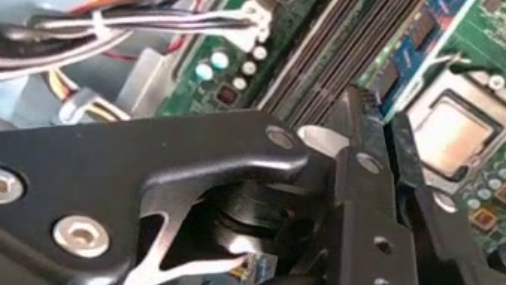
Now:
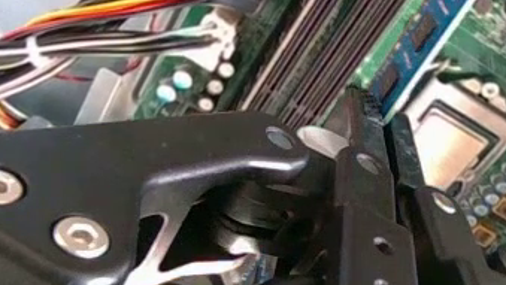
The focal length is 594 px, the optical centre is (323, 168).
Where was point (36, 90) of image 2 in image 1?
[90, 63]
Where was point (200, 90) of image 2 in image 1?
[235, 70]
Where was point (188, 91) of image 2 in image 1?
[224, 71]
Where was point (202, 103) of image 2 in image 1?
[236, 82]
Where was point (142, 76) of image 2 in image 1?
[182, 57]
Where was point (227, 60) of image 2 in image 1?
[262, 43]
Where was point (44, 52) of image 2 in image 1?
[107, 25]
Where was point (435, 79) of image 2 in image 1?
[446, 70]
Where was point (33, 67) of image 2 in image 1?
[96, 38]
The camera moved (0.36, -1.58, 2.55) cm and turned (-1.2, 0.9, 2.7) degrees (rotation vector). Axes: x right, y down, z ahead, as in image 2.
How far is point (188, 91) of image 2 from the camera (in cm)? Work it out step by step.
Same point in image 1: (224, 71)
Lens distortion: small
With the camera's turn undone = (224, 71) rotated by (1.2, -0.9, -2.7) degrees = (209, 63)
Parallax in y = 63 − 91 = -28 px
Pixels from centre = 63 − 168 = -105 px
Depth = (focal length × move down − pixels from centre × move ahead) / parallax = (594 × (-1.58) − (-105) × 2.55) / (-28) = (-938.52 − (-267.75)) / (-28) = -670.77 / (-28) = 24.0 cm
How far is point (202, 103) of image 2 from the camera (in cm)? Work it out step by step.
Same point in image 1: (236, 82)
Lens distortion: small
With the camera's turn undone = (236, 82) rotated by (1.2, -0.9, -2.7) degrees = (222, 73)
Parallax in y = 73 − 103 = -30 px
Pixels from centre = 73 − 168 = -95 px
Depth = (focal length × move down − pixels from centre × move ahead) / parallax = (594 × (-1.58) − (-95) × 2.55) / (-30) = (-938.52 − (-242.25)) / (-30) = -696.27 / (-30) = 23.2 cm
